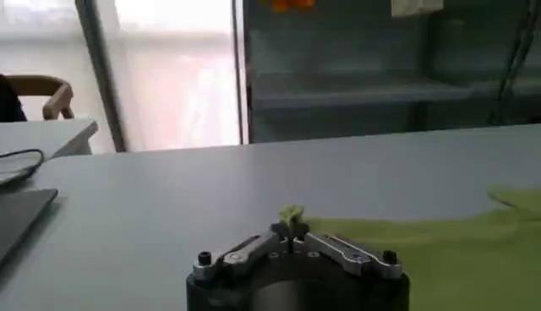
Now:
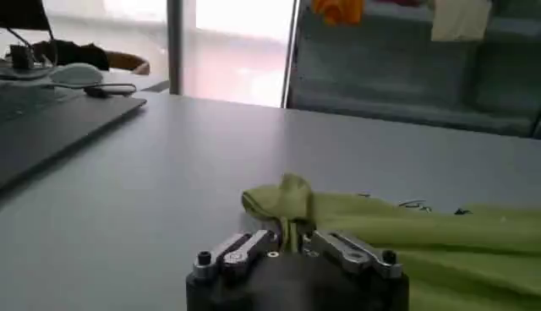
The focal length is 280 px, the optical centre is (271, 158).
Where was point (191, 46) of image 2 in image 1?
[120, 55]
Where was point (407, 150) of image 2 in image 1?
[433, 191]
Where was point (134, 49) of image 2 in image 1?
[49, 67]
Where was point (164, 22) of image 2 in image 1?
[79, 32]
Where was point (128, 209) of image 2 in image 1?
out of view
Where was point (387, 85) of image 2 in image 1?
[347, 67]
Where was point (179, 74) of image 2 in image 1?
[113, 93]
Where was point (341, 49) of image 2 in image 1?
[293, 36]
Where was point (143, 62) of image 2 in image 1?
[62, 85]
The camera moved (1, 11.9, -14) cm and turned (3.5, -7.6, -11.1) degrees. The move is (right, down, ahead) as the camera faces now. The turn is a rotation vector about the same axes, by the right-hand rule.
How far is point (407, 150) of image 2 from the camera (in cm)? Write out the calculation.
Same point in image 1: (433, 191)
Lens distortion: small
Corrected for the turn = (433, 191) rotated by (-3.5, 7.6, 11.1) degrees = (477, 250)
Disparity in y = 250 - 150 = 100 px
Pixels from centre = 250 - 158 = 92 px
Depth = (focal length * move down - pixels from centre * move ahead) / disparity = (280 * 11.9 - 92 * (-14)) / 100 = (3332 - (-1288)) / 100 = 4620 / 100 = 46.2 cm
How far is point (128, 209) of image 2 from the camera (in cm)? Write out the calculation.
Same point in image 1: out of view, so can't triangulate
Depth by eye ≈ 22.8 cm
